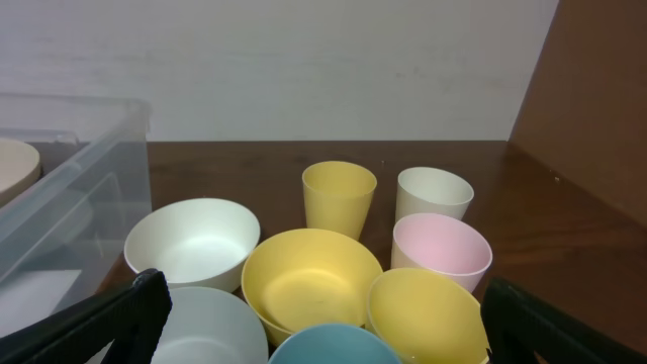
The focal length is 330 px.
(1) Would light from a torch held at the light blue cup seen at [331, 343] have to travel right or left across the picture to reach the pink cup seen at [439, 244]?
Solution: right
(2) With a depth crop keeping only points farther than some threshold, which of the light blue cup seen at [331, 343] or the pink cup seen at [439, 244] could be kept while the other is removed?
Solution: the pink cup
(3) To push the pink cup seen at [439, 244] aside, should the gripper travel along the right or left part of the frame?
Solution: right
(4) With focus locked on the pink cup seen at [439, 244], does the light blue cup seen at [331, 343] sit in front of the focus or behind the focus?
Solution: in front of the focus
